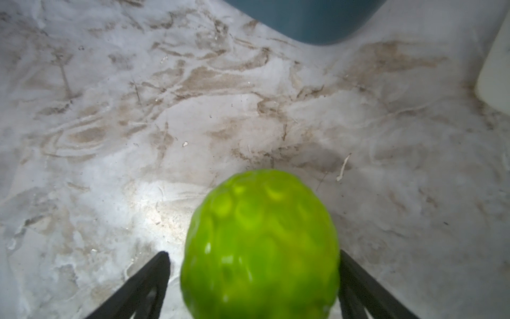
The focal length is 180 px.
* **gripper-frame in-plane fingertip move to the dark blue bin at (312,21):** right 3.2 cm, then up 10.7 cm
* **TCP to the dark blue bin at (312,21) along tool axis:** 5.6 cm
